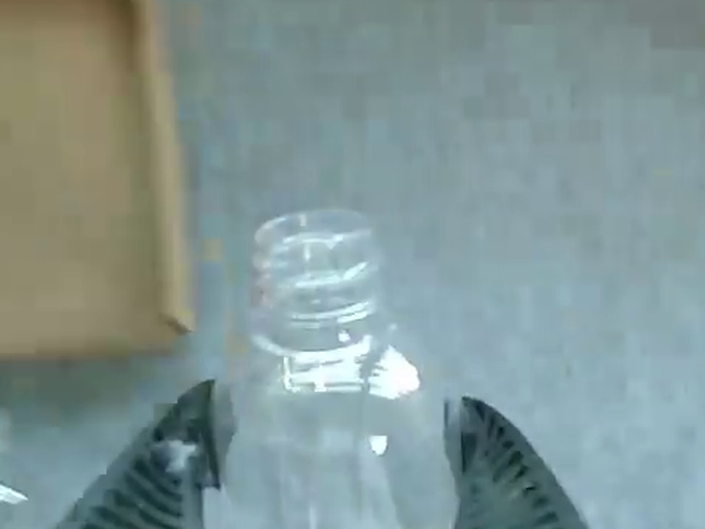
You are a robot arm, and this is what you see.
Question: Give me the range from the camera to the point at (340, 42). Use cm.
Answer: 30.4 cm

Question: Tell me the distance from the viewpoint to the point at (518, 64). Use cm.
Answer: 31.9 cm

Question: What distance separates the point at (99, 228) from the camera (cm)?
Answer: 26.9 cm

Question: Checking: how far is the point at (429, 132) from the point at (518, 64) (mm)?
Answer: 58 mm

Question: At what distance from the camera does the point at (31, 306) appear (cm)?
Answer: 25.9 cm

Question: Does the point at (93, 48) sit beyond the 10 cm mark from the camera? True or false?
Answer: true

